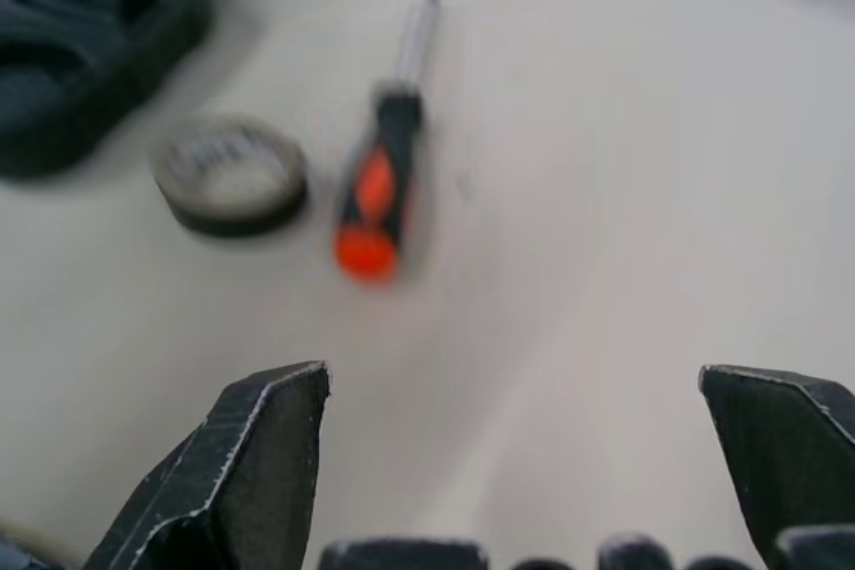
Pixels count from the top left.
<question>Reading the photo right to left like a line of Arabic text, do you come to the tape measure after or before the photo's centre?</question>
<answer>after</answer>
<question>Turned upside down by a half turn, would the image show the tape measure in its right half?</question>
<answer>yes</answer>
